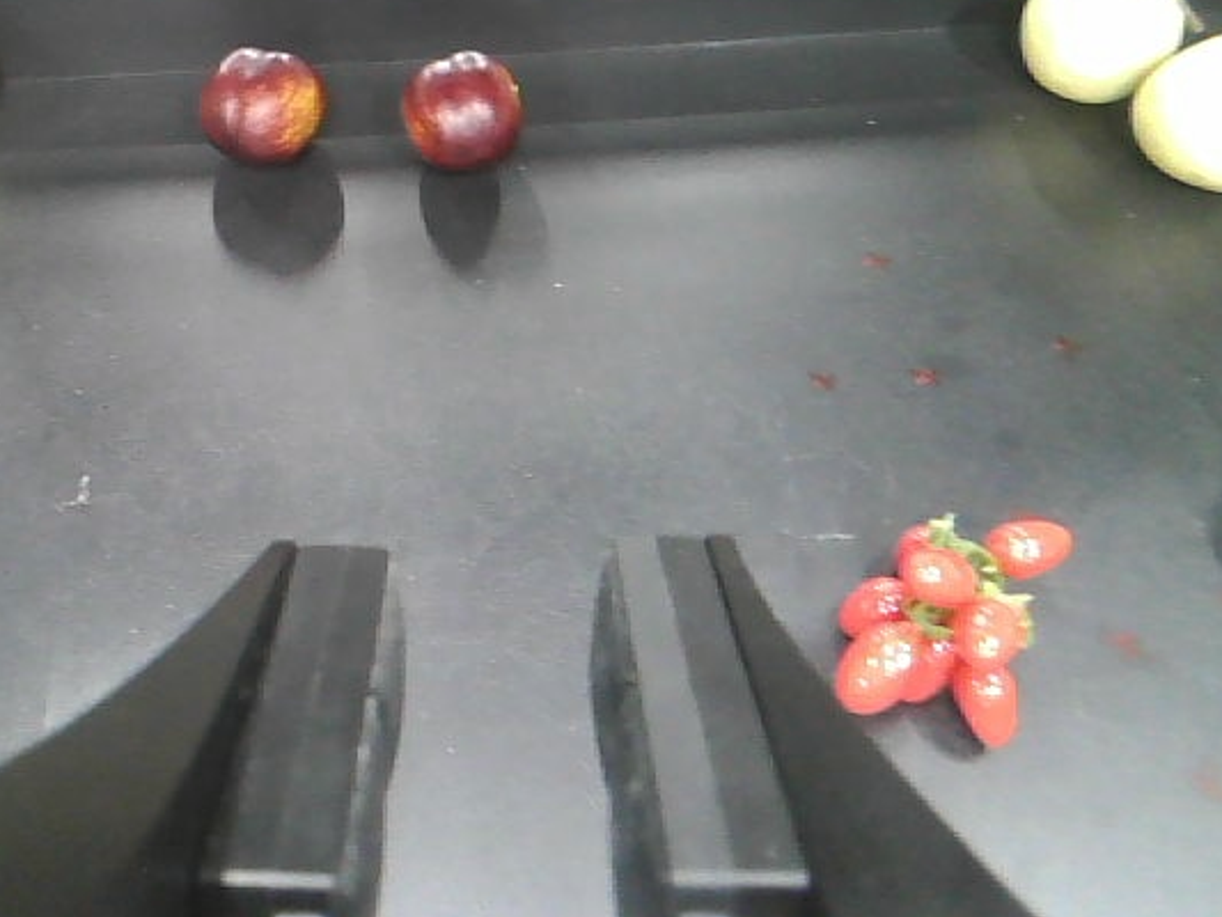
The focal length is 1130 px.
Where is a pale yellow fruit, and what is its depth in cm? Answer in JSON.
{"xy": [1197, 111], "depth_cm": 58.9}
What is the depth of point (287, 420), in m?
0.500
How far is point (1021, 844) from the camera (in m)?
0.382
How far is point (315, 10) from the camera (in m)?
0.664
